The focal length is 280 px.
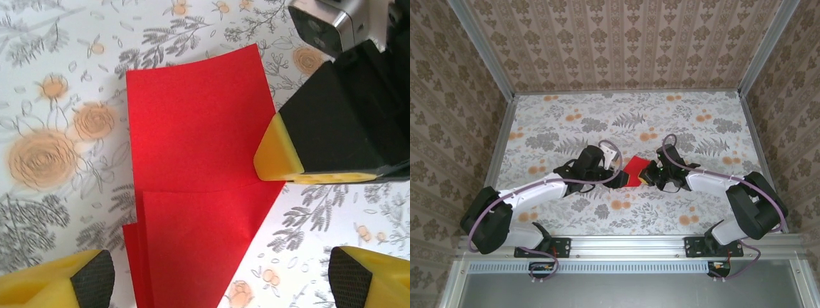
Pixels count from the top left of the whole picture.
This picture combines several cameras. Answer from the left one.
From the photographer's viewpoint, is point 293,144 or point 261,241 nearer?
point 293,144

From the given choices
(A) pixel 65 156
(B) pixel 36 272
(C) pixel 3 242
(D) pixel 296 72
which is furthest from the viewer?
(D) pixel 296 72

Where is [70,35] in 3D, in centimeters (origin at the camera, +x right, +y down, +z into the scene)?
(-10.6, -9.3, 22.4)

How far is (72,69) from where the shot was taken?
0.703ft

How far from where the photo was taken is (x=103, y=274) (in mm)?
89

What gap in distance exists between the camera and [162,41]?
246mm

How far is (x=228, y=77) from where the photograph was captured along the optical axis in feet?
0.70

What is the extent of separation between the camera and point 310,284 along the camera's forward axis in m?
0.20

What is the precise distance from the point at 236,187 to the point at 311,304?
0.11 metres

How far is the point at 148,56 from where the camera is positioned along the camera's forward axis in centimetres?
23.7

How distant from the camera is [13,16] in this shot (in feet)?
0.71

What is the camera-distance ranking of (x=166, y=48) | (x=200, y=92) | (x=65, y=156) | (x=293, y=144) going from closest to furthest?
1. (x=293, y=144)
2. (x=65, y=156)
3. (x=200, y=92)
4. (x=166, y=48)

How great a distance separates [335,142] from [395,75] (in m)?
0.04

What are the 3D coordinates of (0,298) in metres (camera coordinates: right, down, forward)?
(-0.049, 0.035, 0.067)

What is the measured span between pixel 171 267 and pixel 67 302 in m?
0.08

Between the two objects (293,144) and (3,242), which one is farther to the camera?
(3,242)

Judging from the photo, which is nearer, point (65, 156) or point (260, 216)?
point (260, 216)

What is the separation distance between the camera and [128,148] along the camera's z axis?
0.671 feet

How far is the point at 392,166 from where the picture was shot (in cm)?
11.7

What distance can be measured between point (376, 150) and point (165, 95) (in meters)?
0.15

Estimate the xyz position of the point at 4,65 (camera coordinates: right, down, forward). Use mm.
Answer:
(-142, -63, 201)

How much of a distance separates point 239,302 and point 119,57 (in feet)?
0.68

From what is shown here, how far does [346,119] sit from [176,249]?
4.28 inches
